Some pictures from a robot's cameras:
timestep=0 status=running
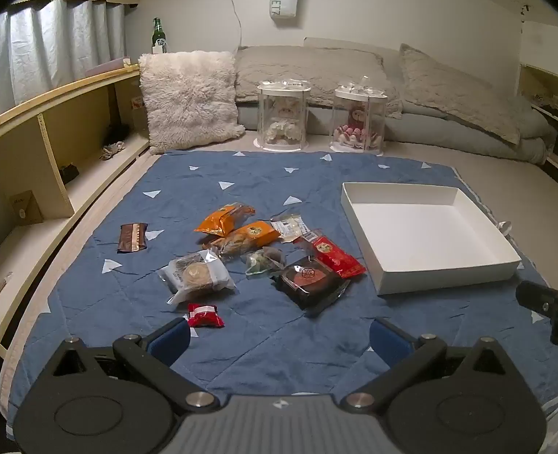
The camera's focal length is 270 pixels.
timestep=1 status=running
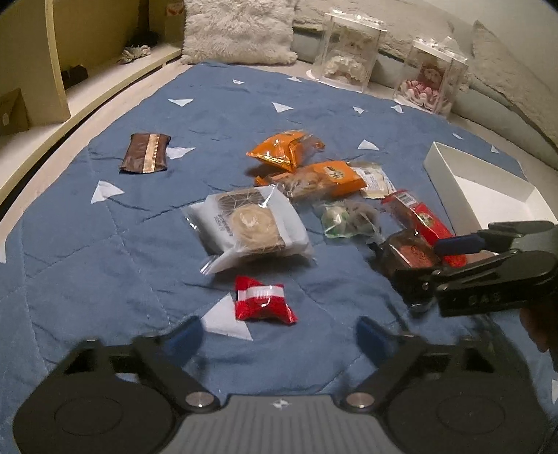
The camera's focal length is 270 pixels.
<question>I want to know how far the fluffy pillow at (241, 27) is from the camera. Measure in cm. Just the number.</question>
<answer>58.1</answer>
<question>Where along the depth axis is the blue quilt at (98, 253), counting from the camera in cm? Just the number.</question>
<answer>19.7</answer>
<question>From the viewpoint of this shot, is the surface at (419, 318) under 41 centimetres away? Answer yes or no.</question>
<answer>Yes.</answer>
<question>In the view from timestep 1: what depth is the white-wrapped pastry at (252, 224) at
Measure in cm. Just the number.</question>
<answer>22.3</answer>
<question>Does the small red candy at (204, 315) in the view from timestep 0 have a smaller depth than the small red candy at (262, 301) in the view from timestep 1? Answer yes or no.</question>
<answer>No.</answer>
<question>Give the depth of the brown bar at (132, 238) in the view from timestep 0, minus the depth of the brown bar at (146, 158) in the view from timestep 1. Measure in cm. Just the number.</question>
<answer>15.9</answer>
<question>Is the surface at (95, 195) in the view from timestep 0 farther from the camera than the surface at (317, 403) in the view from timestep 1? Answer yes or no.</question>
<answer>Yes.</answer>
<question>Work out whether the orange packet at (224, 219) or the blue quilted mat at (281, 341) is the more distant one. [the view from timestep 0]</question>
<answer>orange packet</answer>
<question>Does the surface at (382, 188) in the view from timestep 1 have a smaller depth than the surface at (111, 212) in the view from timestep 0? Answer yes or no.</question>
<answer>Yes.</answer>
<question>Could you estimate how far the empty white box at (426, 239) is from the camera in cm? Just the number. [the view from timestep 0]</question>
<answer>49.4</answer>
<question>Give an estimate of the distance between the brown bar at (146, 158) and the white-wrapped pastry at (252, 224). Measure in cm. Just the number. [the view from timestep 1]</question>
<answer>16.7</answer>
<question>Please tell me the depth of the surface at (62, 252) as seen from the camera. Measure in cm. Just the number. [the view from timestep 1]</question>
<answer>18.7</answer>
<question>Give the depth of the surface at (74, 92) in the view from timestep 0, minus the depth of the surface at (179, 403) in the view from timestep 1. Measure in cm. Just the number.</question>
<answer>38.3</answer>
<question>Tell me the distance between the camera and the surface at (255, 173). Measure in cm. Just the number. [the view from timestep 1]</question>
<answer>31.6</answer>
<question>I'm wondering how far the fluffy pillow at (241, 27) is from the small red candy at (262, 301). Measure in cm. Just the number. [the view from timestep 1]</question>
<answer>71.3</answer>
